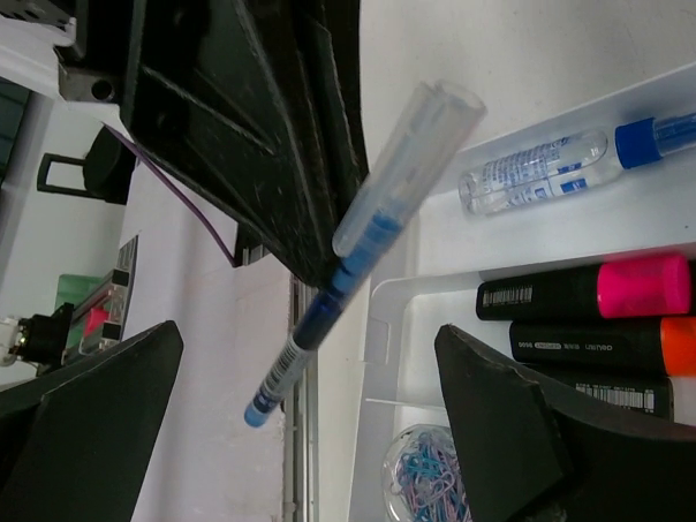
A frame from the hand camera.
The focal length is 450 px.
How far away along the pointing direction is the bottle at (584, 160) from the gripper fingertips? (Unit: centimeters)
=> ~12.2 cm
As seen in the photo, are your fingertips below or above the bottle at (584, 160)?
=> Below
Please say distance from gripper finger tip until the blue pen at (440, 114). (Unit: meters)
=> ~0.085 m
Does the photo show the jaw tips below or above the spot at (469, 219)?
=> Below
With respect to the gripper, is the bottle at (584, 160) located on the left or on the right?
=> Right
